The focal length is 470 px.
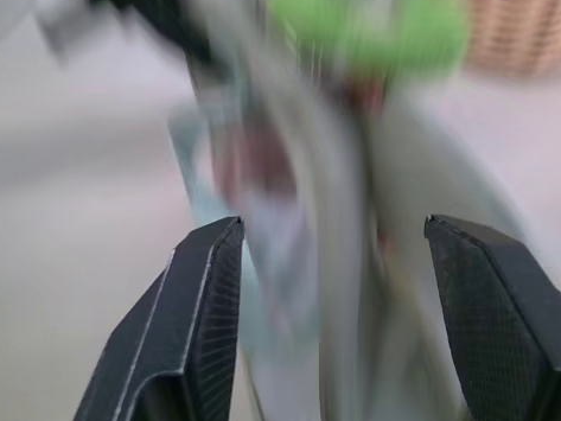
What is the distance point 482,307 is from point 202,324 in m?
0.043

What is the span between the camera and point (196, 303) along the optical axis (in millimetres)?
66

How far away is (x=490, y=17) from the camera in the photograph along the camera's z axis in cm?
36.4

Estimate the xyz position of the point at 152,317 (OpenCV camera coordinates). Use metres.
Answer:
(-0.018, 0.015, 0.066)

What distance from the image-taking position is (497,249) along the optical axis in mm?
75

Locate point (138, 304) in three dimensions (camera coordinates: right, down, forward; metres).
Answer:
(-0.021, 0.014, 0.068)

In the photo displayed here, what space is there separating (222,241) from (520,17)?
37.1cm

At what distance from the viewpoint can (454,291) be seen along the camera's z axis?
0.084 meters

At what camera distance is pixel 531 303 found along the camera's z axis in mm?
63

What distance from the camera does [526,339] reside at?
0.060 meters

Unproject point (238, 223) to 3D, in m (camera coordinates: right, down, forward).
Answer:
(-0.009, 0.003, 0.098)

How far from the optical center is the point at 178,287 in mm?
69

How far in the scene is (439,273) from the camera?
3.73 inches

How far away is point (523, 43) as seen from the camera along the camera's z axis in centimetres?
37.2
